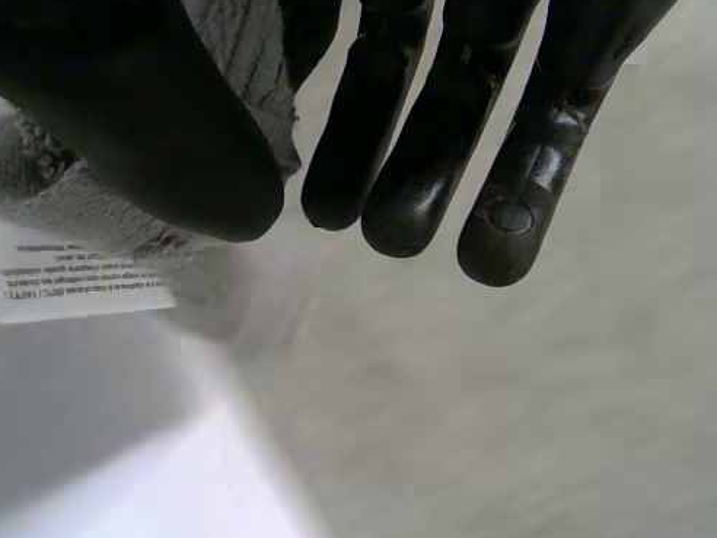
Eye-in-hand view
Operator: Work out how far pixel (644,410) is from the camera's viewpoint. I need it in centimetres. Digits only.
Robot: 58.4
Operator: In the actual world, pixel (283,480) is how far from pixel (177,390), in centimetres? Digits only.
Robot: 15.9
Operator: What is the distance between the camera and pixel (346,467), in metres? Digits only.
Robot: 0.631
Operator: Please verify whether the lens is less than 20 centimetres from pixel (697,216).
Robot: no
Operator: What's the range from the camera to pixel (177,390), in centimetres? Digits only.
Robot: 60.6
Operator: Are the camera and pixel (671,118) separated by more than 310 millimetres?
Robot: yes
